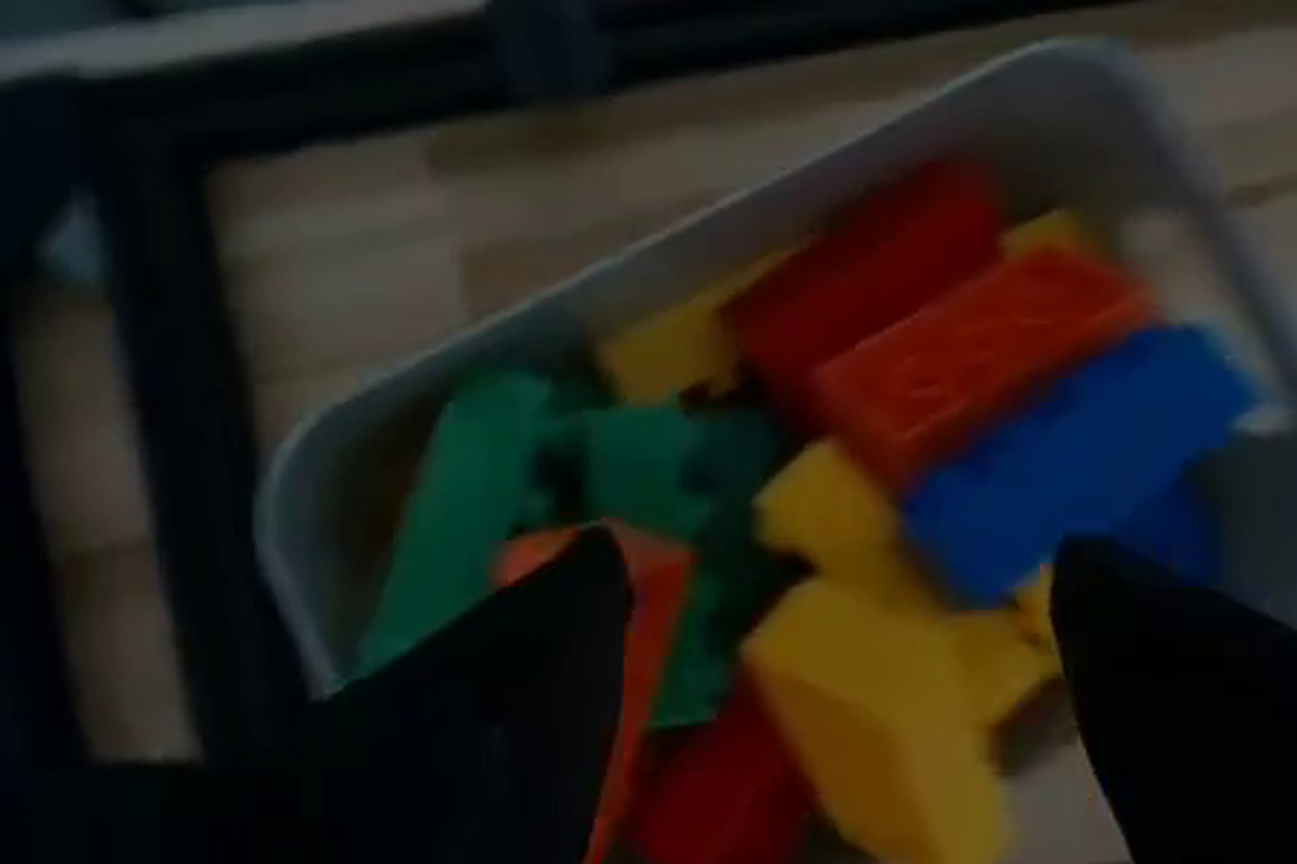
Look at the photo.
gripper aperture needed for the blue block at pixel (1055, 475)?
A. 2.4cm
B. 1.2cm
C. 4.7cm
A. 2.4cm
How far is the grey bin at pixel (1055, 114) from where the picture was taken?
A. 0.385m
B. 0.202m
B. 0.202m
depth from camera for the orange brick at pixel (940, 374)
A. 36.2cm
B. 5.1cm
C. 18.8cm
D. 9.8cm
C. 18.8cm
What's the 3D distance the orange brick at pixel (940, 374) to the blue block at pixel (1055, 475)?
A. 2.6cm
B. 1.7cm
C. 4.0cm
C. 4.0cm
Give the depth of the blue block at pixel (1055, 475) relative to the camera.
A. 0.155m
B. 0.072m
A. 0.155m
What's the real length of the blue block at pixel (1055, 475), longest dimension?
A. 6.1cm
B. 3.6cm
A. 6.1cm
